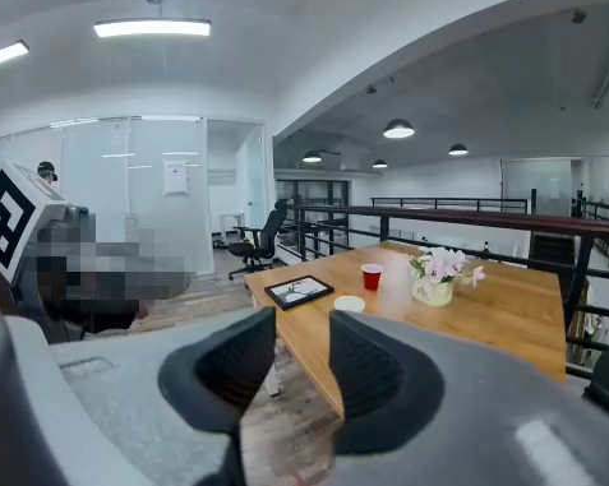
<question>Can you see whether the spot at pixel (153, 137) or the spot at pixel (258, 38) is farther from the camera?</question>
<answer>spot at pixel (153, 137)</answer>
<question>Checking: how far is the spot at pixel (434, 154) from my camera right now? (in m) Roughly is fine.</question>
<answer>4.8</answer>
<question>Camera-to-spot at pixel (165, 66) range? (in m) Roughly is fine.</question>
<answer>1.7</answer>
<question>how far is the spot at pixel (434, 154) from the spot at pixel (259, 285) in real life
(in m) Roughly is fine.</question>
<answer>6.3</answer>
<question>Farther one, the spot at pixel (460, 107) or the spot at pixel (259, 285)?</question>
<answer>spot at pixel (460, 107)</answer>
